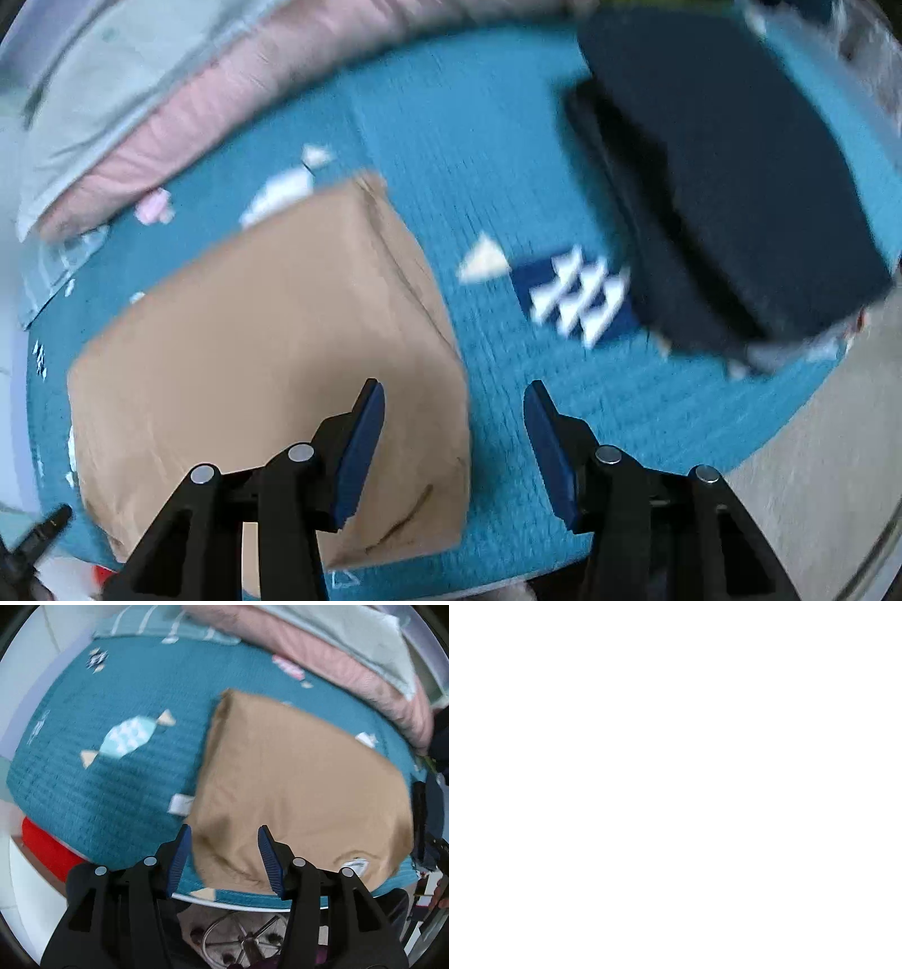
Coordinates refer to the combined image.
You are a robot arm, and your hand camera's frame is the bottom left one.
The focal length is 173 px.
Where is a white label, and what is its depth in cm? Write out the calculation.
Pixel: (181, 804)
Endpoints: (177, 816), (183, 794)
Size in pixels = sqrt((183 - 177)^2 + (816 - 794)^2) = 23 px
True size: about 3.0 cm
Depth = focal length * true size / size in pixels = 173 * 3.0 / 23 = 22.6 cm
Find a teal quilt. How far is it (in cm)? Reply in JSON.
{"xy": [112, 779], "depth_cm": 21.6}
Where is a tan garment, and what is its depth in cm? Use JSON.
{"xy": [295, 784], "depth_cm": 22.0}
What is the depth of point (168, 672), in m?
0.287
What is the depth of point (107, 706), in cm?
24.6
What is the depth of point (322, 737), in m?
0.246
